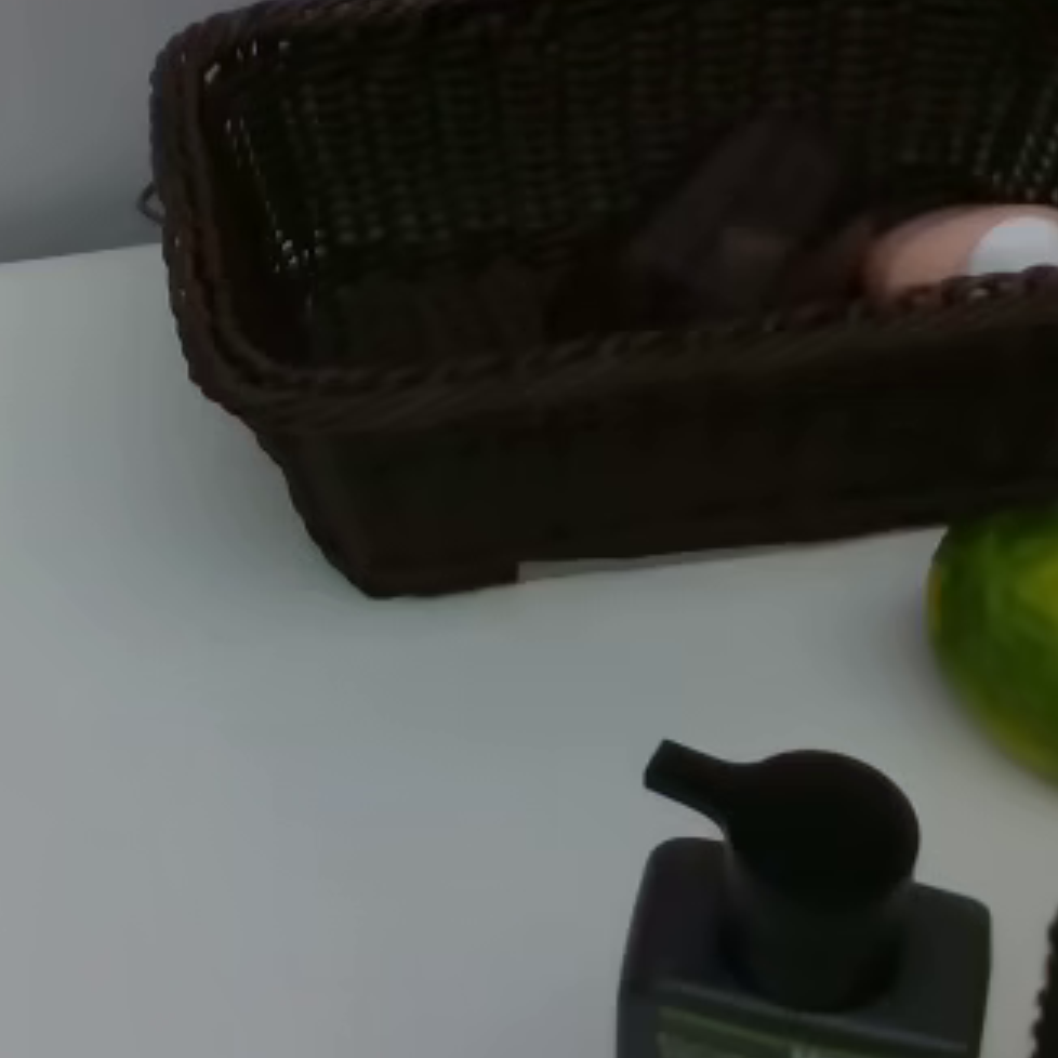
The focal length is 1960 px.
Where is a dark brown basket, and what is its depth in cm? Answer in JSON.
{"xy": [387, 163], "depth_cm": 62.5}
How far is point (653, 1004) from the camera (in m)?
0.358
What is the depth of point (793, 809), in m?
0.338
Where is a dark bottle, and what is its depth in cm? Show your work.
Location: (806, 991)
Edges: (621, 987), (982, 1031)
Apparent size = √((982 - 621)² + (1031 - 987)²) = 364 px
Real size ≈ 6.2 cm
Distance = focal length × real size / apparent size = 1960 × 6.2 / 364 = 33.4 cm
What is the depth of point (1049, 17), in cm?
61.1
